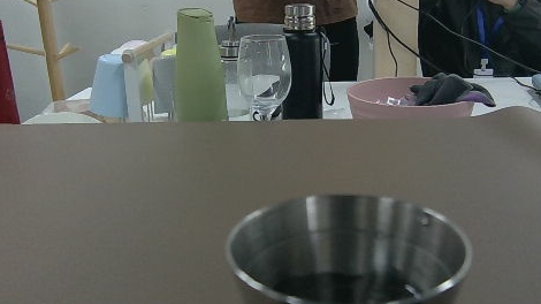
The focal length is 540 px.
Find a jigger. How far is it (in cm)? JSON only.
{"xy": [349, 278], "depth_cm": 20.9}
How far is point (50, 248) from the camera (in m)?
0.382
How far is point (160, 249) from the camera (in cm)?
37.6
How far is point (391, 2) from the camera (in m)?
1.207
